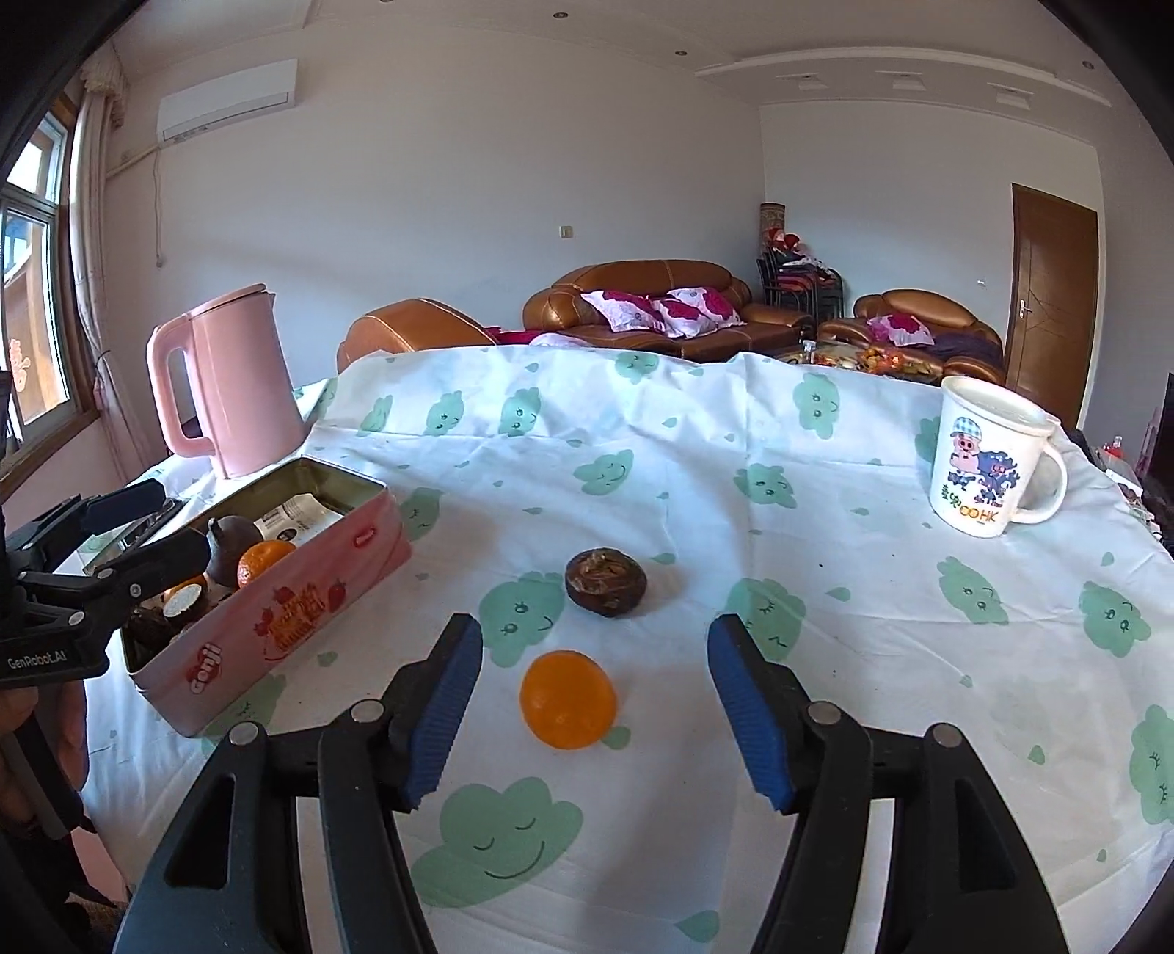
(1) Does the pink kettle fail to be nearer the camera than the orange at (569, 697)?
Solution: yes
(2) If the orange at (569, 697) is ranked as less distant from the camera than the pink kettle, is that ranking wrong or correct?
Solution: correct
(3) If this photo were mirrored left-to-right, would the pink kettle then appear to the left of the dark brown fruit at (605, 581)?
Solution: no
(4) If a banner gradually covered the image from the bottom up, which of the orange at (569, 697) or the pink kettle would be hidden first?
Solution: the orange
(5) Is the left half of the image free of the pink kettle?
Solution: no
